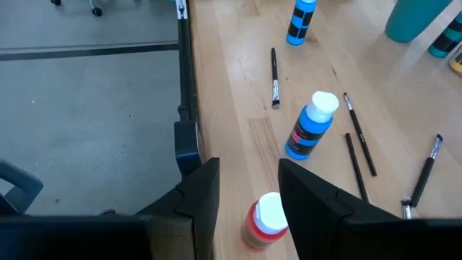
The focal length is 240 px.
(1) Let's figure out how wide the white cap near column 323, row 105 is. In cm, please.
Solution: 2.4 cm.
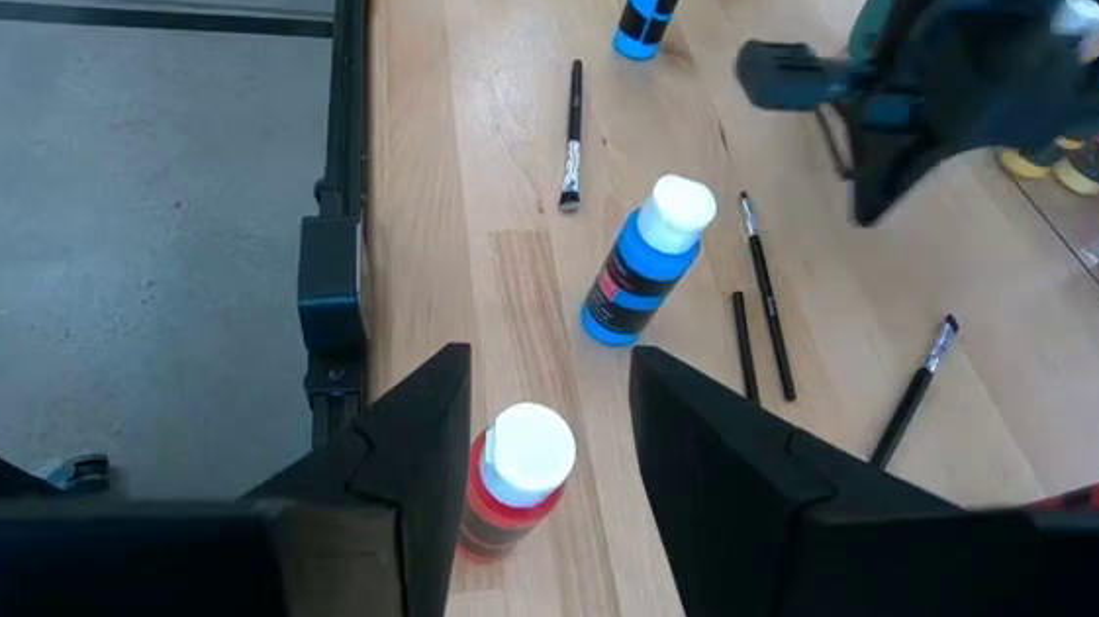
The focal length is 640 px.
(2) Let's figure out how wide the blue bottle near column 655, row 249 is. In cm, please.
Solution: 3.0 cm.
